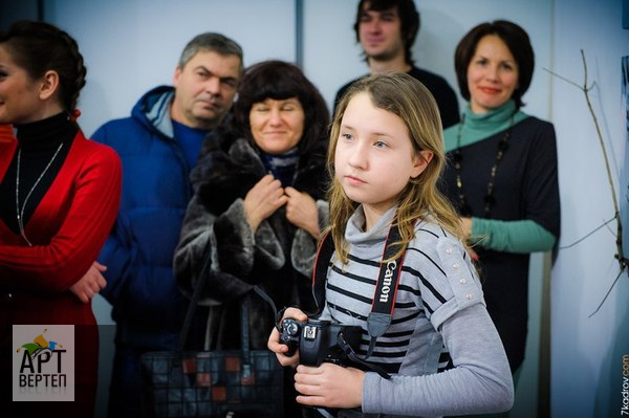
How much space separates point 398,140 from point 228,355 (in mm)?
995

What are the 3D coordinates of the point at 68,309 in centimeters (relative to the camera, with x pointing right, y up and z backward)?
(-77, -32, -219)

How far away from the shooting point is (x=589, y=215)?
246 centimetres

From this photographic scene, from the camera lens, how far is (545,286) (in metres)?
2.67

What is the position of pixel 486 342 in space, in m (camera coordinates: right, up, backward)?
(0.33, -0.26, -1.34)

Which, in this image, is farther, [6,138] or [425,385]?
[6,138]

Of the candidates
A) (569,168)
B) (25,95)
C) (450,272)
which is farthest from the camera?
(569,168)

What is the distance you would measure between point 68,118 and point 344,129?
3.49 feet

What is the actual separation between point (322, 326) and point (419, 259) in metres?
0.25

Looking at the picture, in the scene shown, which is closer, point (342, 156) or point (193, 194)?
point (342, 156)

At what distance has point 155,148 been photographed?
257cm

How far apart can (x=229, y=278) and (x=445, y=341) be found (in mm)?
1088

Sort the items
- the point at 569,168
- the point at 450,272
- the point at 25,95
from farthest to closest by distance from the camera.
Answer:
1. the point at 569,168
2. the point at 25,95
3. the point at 450,272

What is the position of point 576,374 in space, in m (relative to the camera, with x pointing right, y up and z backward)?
(0.95, -0.60, -2.52)

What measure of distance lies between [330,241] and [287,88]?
0.81m

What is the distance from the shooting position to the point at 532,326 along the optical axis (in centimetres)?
268

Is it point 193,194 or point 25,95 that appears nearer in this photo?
point 25,95

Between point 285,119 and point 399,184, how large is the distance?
90cm

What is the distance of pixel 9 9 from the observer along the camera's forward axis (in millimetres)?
2613

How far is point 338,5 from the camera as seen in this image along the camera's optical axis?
2.68m

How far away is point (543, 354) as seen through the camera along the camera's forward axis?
105 inches

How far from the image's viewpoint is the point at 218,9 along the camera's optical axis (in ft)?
8.81

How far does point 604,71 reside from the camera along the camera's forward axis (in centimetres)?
240
